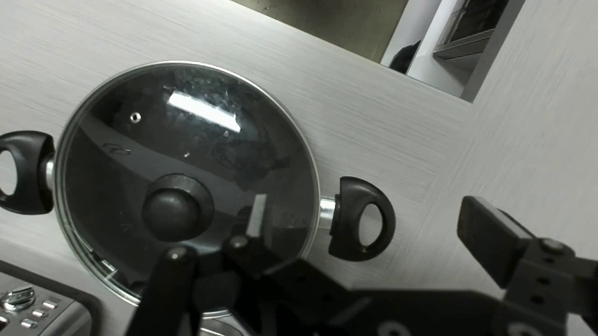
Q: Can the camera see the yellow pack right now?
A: nope
